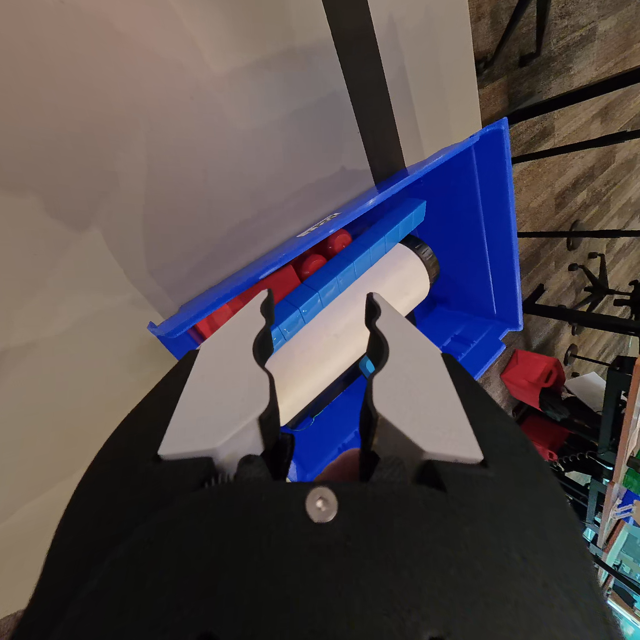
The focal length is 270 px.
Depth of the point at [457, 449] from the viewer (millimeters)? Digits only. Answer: 63
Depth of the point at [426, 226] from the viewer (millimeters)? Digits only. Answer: 308
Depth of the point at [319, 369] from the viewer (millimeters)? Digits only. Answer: 213
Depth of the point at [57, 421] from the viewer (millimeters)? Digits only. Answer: 193
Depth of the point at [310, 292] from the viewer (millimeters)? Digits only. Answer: 198
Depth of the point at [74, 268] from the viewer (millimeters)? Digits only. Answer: 178
